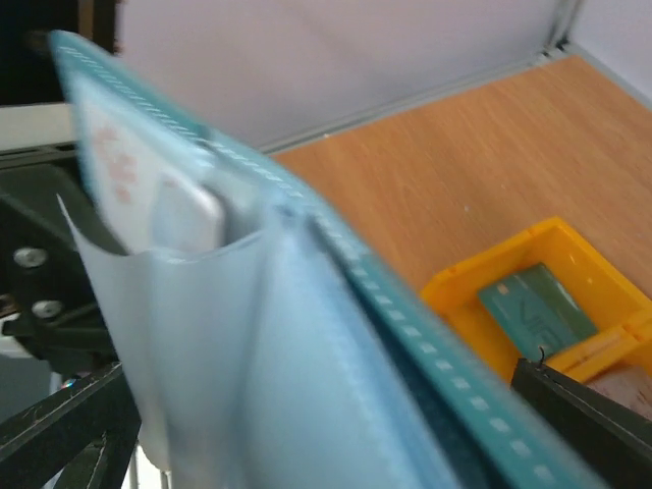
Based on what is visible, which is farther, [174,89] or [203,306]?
[174,89]

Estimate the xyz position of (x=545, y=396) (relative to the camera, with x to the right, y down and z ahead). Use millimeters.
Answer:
(48, 33, 85)

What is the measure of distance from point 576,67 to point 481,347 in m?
0.497

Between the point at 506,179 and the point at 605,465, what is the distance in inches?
19.80

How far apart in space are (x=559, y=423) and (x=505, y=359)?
0.350m

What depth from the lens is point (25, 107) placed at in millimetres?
135

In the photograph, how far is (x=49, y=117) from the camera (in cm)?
13.8

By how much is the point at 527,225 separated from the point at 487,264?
13.7cm

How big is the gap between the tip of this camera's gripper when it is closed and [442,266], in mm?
393

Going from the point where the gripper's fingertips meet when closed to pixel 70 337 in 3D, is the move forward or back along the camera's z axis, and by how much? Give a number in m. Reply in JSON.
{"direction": "forward", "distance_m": 0.041}

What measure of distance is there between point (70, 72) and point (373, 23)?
56.6 centimetres

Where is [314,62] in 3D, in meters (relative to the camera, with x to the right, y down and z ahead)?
(-0.013, -0.264, 0.589)

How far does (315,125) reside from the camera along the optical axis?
0.682 metres

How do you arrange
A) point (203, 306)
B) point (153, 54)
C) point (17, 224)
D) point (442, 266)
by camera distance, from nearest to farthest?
point (203, 306)
point (17, 224)
point (442, 266)
point (153, 54)

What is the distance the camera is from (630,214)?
0.470 metres

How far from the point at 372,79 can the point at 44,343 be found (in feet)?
2.006

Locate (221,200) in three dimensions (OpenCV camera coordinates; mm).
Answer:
(-19, -8, 75)

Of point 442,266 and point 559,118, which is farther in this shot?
point 559,118

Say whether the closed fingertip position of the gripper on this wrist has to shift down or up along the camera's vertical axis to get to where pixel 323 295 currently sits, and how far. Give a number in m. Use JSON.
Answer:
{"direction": "up", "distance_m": 0.026}

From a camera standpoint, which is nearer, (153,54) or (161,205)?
(161,205)

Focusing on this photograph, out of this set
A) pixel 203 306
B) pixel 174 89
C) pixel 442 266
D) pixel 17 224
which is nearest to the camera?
pixel 203 306

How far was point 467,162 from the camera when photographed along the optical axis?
0.542 meters

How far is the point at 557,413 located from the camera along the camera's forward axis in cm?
8.1

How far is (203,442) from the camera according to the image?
0.087 meters

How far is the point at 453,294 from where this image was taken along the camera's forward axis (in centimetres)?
40.3

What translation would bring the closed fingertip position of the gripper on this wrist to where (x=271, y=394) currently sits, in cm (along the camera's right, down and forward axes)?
(-1.0, -0.7, -2.4)

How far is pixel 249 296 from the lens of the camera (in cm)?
6.9
